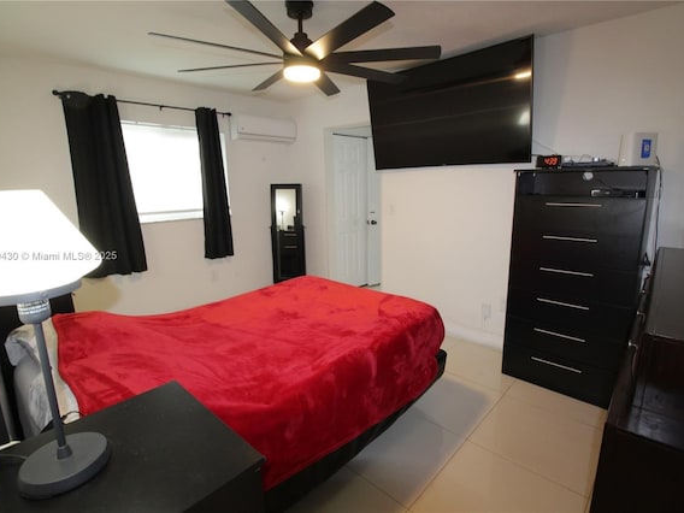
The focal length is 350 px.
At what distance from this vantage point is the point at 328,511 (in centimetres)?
163

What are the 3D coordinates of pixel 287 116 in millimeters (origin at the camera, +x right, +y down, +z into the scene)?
(-710, -1821, 4545)

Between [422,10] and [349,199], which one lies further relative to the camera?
[349,199]

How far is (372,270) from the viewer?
5.04m

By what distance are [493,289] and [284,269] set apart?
2.51m

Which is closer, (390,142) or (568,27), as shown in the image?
(568,27)

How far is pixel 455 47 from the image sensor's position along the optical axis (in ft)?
9.11

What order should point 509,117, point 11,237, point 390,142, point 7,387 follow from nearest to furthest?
1. point 11,237
2. point 7,387
3. point 509,117
4. point 390,142

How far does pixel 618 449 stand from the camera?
3.51ft

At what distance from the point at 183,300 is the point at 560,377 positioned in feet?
11.9

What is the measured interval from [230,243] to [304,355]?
263cm

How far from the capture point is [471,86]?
9.23 feet

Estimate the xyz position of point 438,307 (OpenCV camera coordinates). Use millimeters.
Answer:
(995, 526, 3565)

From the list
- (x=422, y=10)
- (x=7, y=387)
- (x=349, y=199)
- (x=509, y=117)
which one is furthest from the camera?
(x=349, y=199)

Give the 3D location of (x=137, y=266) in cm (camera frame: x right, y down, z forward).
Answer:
(-198, 10, 343)

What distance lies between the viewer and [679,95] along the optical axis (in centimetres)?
215

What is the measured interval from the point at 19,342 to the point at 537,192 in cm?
314

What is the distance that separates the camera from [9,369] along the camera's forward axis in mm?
1581

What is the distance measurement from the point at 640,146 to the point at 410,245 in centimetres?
201

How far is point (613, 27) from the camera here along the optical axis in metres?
2.32

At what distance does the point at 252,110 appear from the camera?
420cm

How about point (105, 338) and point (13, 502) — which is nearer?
point (13, 502)

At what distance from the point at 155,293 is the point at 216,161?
153 centimetres
